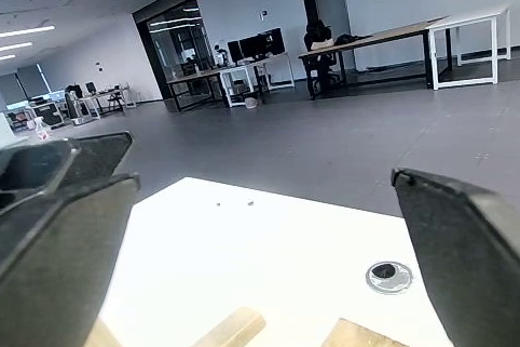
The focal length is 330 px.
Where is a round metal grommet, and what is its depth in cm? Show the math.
Location: (390, 278)
Endpoints: (366, 278), (412, 278)
Size in pixels = 412 - 366 = 46 px
Actual size ~ 4.8 cm
Distance = focal length * actual size / size in pixels = 330 * 4.8 / 46 = 34.4 cm
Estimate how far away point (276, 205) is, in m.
0.553
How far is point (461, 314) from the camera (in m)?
0.071
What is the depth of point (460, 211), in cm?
6.9
